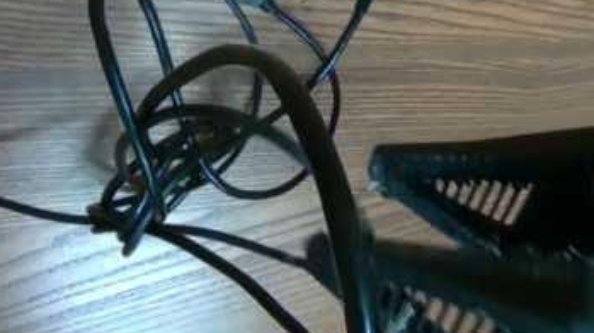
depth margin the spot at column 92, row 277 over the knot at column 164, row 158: 6 centimetres
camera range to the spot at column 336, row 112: 36 centimetres
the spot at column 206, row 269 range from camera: 38 centimetres
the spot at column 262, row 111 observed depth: 34 centimetres
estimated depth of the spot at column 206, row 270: 38 centimetres
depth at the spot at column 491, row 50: 38 centimetres
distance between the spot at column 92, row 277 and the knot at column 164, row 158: 11 centimetres
